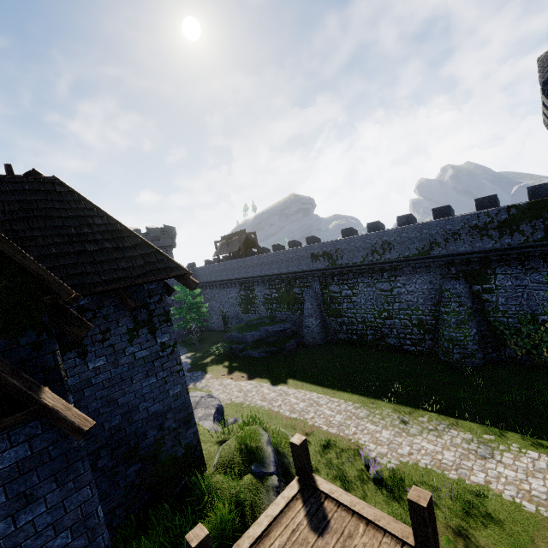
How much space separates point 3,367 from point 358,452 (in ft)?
45.5

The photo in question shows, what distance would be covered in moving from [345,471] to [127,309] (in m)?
11.5

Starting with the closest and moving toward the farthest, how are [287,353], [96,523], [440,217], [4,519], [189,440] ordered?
[4,519] → [96,523] → [189,440] → [440,217] → [287,353]

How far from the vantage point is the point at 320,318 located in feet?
94.1

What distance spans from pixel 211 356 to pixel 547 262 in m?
28.9

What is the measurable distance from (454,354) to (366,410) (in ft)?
26.3

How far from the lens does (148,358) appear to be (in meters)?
7.22

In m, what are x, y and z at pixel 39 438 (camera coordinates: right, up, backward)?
(-2.90, -2.04, -3.39)

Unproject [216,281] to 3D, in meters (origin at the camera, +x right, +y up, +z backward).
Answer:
(-8.74, -1.10, -41.44)

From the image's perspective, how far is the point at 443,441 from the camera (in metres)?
12.7

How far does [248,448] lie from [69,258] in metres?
7.31

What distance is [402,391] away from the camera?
55.9 ft

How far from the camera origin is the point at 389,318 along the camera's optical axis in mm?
23984

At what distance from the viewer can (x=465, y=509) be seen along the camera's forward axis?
9.47 metres

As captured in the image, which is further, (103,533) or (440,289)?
(440,289)

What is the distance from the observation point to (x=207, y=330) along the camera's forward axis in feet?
151

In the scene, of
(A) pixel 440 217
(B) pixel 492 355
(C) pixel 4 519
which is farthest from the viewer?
(A) pixel 440 217

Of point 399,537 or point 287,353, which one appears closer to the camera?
point 399,537

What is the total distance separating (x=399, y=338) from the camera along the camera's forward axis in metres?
23.7

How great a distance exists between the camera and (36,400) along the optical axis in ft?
9.30

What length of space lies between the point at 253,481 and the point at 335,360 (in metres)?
17.5

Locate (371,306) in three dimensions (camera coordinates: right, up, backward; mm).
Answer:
(8856, -3004, -24969)

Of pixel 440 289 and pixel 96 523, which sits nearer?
pixel 96 523
